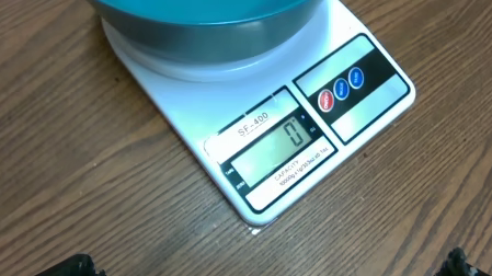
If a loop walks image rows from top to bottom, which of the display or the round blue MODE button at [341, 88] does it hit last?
the display
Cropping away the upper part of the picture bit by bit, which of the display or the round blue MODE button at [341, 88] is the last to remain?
the display
